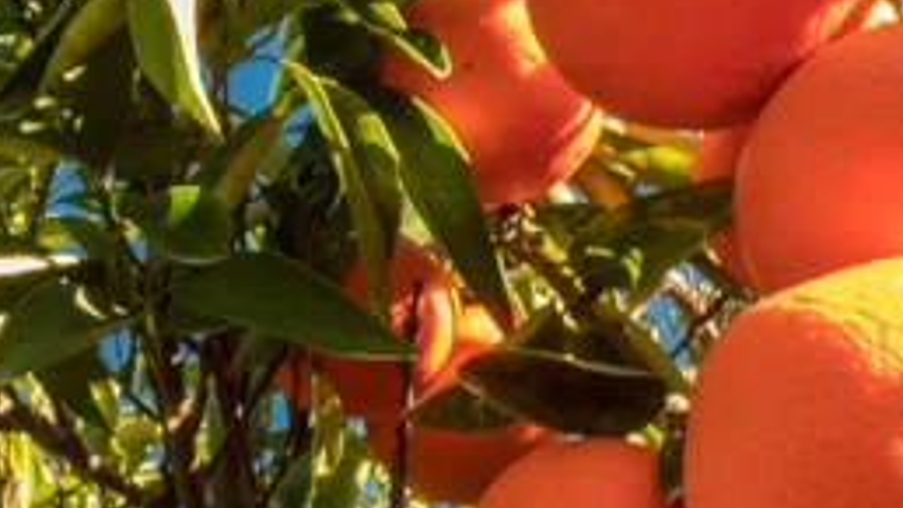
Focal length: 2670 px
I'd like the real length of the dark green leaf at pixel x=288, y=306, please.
5.9 cm
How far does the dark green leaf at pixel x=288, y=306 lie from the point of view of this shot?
65.4 cm
